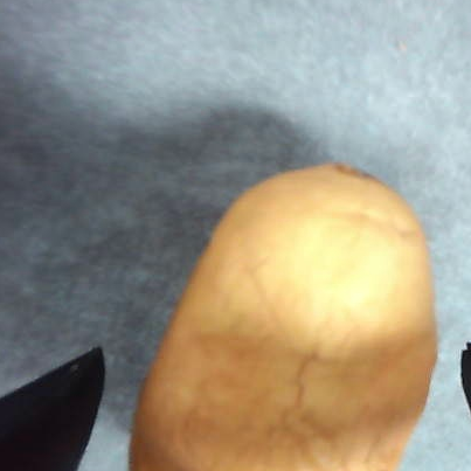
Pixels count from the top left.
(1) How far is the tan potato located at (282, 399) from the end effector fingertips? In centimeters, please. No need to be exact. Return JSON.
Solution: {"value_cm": 4}
